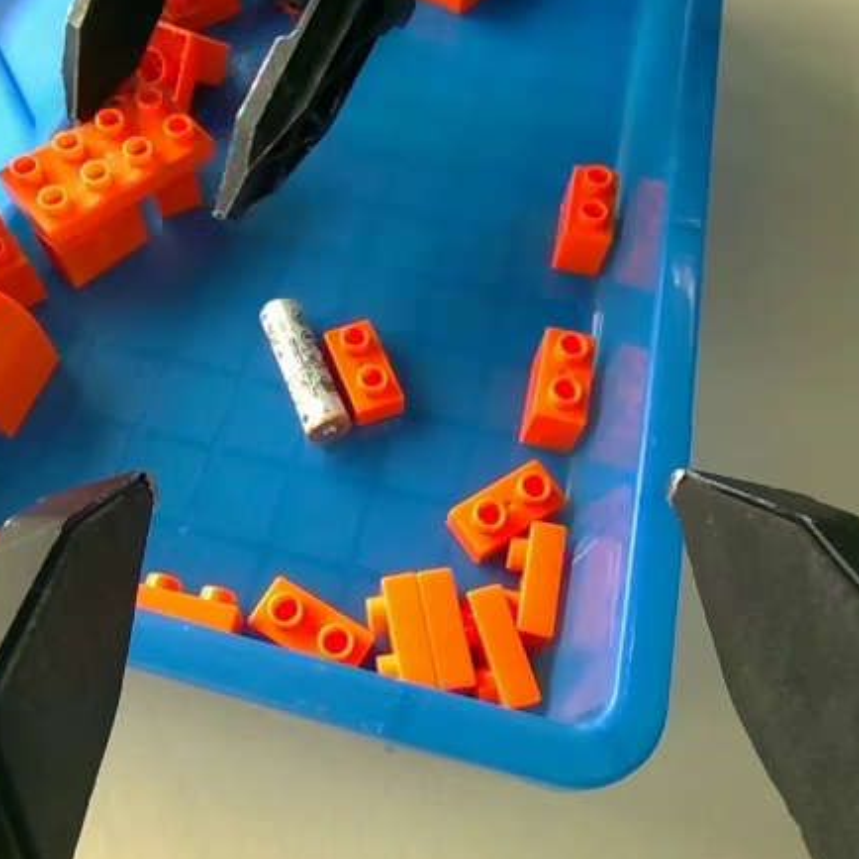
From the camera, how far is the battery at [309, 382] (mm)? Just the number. 218
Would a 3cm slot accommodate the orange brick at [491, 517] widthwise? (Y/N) Y
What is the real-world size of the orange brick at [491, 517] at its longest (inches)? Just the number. 1.2
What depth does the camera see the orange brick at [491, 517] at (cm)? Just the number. 20.3
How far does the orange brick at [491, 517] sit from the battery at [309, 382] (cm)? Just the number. 6.3
